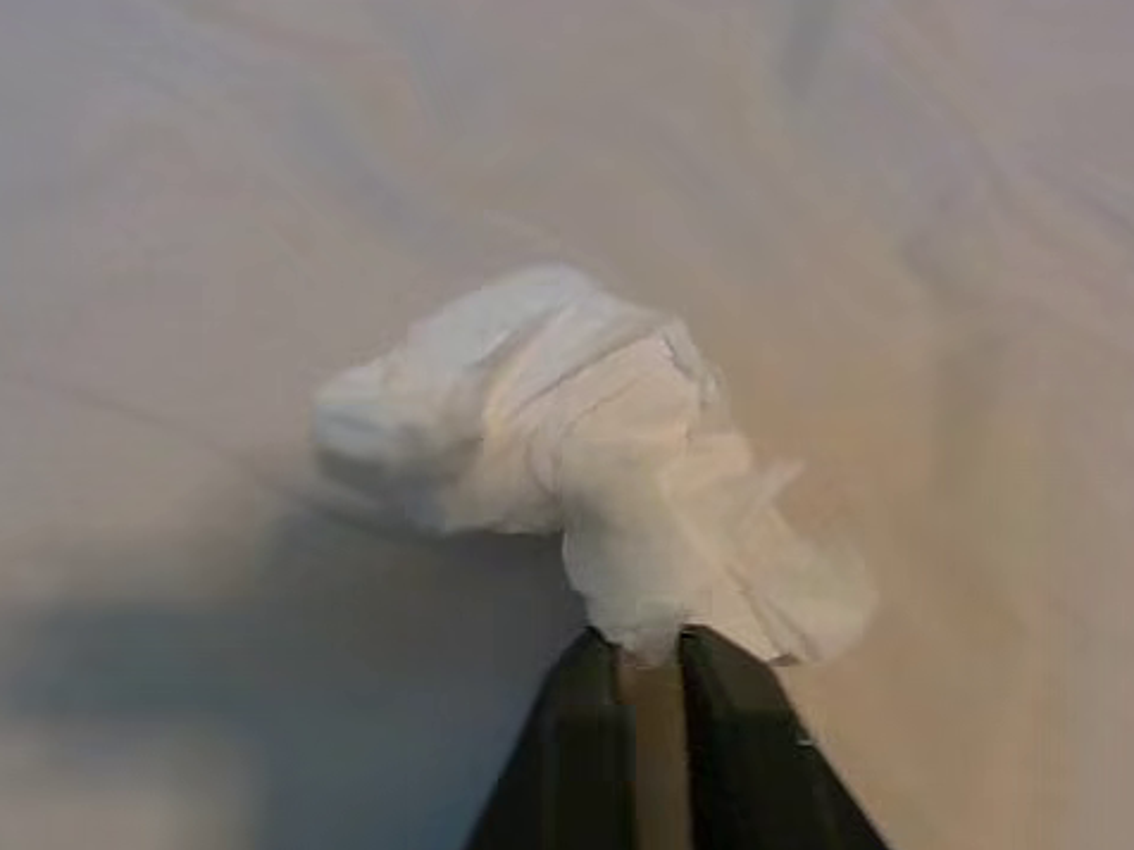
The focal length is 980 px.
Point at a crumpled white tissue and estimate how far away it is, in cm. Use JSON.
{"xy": [565, 446], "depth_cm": 9.7}
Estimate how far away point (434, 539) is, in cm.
10.7
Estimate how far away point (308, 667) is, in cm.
10.1
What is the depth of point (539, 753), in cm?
7.5
